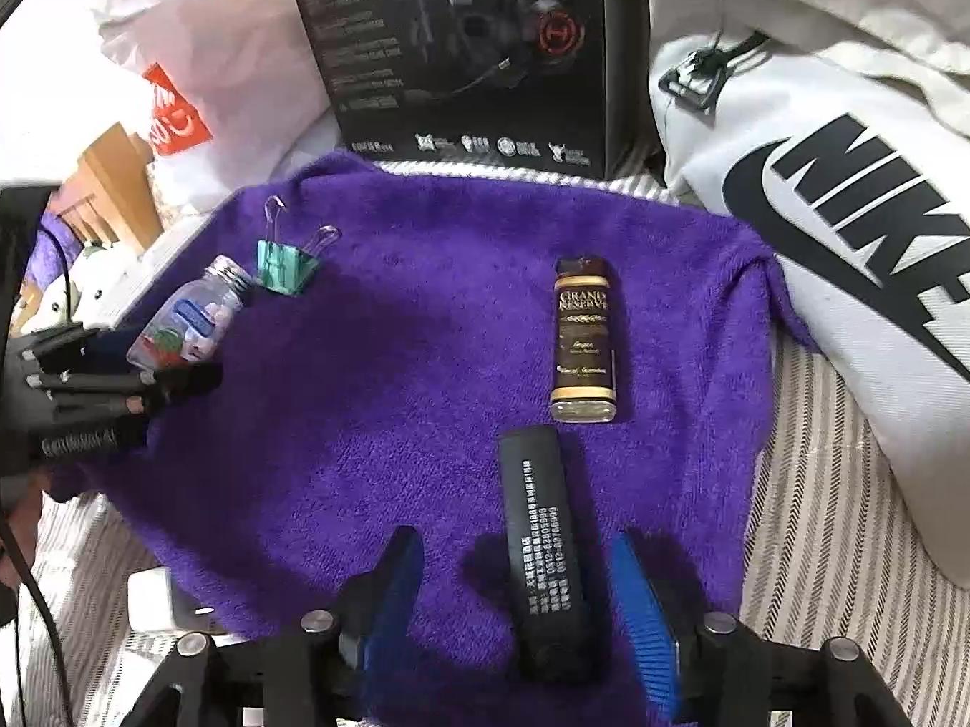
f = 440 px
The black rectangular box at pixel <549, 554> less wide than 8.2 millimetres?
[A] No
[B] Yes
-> [A] No
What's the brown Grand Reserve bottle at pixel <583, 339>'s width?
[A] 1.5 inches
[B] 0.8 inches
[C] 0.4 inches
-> [B] 0.8 inches
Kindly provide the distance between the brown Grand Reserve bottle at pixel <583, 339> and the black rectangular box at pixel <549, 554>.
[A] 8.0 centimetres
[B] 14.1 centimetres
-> [A] 8.0 centimetres
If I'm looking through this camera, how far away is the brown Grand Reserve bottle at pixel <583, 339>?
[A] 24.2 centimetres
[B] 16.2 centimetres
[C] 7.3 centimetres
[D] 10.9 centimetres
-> [B] 16.2 centimetres
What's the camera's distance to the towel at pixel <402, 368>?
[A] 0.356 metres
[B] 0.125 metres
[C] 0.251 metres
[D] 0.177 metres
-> [D] 0.177 metres
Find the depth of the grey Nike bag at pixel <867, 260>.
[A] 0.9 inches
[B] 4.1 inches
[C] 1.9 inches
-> [B] 4.1 inches
